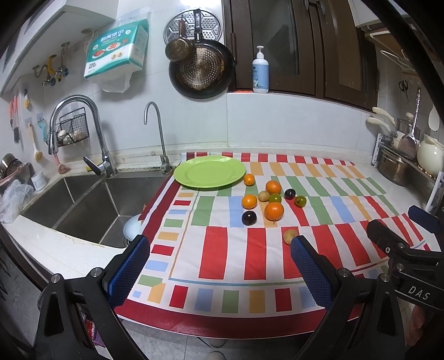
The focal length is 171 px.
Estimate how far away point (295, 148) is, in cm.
60.3
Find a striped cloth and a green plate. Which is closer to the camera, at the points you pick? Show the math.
Striped cloth: at (266, 260), depth ≈ 25.4 cm
Green plate: at (209, 172), depth ≈ 53.6 cm
Depths: 25.4 < 53.6
Closer to the camera: striped cloth
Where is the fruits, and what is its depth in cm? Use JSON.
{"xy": [273, 211], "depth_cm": 32.2}
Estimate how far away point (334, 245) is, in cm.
25.7
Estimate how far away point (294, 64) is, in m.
0.503
